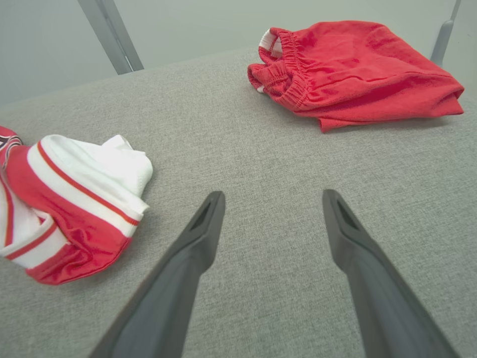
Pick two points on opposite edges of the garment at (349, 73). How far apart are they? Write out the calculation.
True size ≈ 19.1 cm
Endpoints: (252, 85), (434, 64)
Size in pixels = √((434 − 252)² + (85 − 64)²) = 183 px
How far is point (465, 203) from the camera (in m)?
0.177
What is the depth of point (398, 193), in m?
0.184
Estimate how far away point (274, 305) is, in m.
0.146
